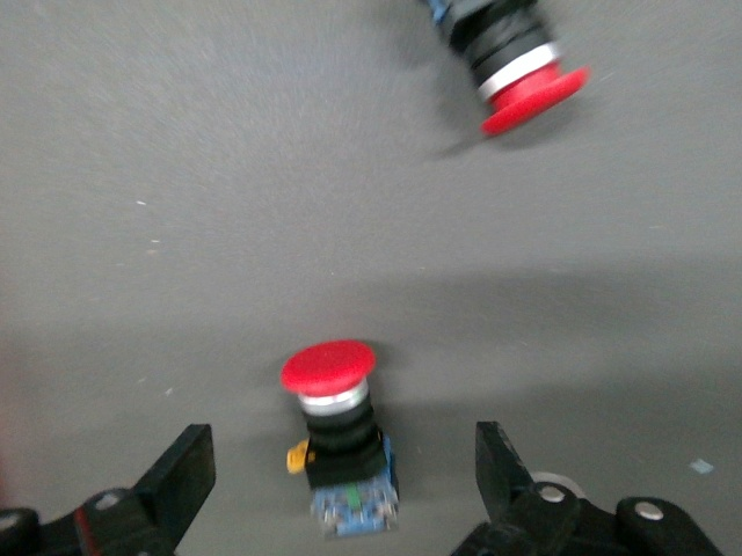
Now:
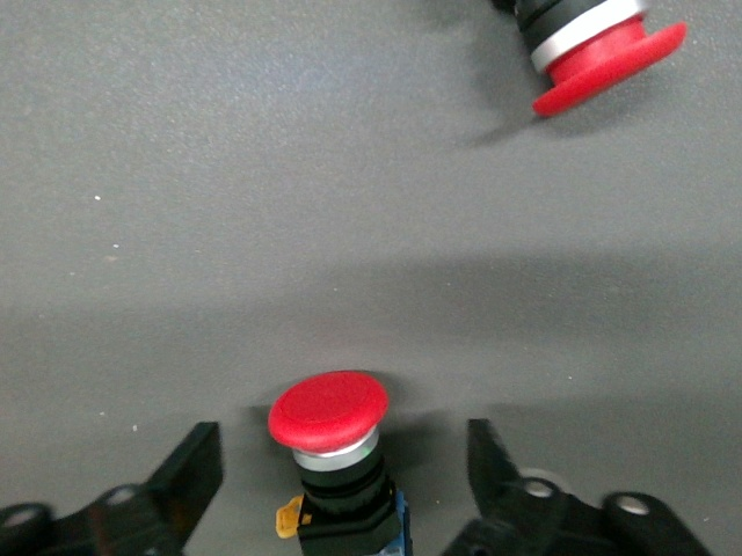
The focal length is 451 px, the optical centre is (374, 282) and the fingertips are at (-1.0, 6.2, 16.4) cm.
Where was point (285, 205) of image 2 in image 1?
[291, 206]
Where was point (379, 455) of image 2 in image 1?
[369, 403]
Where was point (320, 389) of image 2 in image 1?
[321, 352]
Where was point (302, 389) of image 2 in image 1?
[306, 352]
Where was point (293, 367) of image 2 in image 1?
[298, 339]
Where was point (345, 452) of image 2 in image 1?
[341, 399]
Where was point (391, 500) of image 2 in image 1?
[379, 441]
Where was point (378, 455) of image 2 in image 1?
[368, 403]
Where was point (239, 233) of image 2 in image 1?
[255, 229]
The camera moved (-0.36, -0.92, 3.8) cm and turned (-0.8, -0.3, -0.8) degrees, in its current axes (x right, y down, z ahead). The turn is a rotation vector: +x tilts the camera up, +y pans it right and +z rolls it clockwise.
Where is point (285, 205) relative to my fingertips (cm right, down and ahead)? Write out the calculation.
Same point in image 1: (291, 206)
Lens distortion: small
Corrected for the turn = (291, 206) rotated by (0.8, 0.3, 0.8) degrees = (294, 198)
Shift in x = 294 − 285 = 9 px, too small to triangulate
Depth ≈ 15.0 cm
Right of the camera = (x − centre x) × depth ÷ focal length = (285 − 374) × 15.0 ÷ 451 = -3.0 cm
Down from the camera = (y − centre y) × depth ÷ focal length = (205 − 282) × 15.0 ÷ 451 = -2.6 cm
From the fingertips = (right, down, depth) − fingertips = (-3.0, -2.6, 15.0) − (-1.0, 6.2, 16.4) = (-2.0, -8.8, -1.4) cm
Between the fingers? no
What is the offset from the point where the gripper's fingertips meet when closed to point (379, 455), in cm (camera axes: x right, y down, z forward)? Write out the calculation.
Same point in image 1: (369, 403)
Lens distortion: small
Corrected for the turn = (369, 403) rotated by (0.8, 0.3, 0.8) degrees = (370, 396)
Shift in y = 396 − 455 = -59 px
Pixels from centre = 396 − 282 = 114 px
Depth = (focal length × move down − pixels from centre × move ahead) ÷ shift = (451 × (-0.92) − 114 × 3.8) ÷ (-59) = (-414.92 − 433.2) ÷ (-59) = -848.12 ÷ (-59) = 14.4 cm
Right of the camera = (x − centre x) × depth ÷ focal length = (379 − 374) × 14.4 ÷ 451 = 0.2 cm
Down from the camera = (y − centre y) × depth ÷ focal length = (455 − 282) × 14.4 ÷ 451 = 5.5 cm
From the fingertips = (right, down, depth) − fingertips = (0.2, 5.5, 14.4) − (-1.0, 6.2, 16.4) = (1.2, -0.7, -2.0) cm
Between the fingers? yes
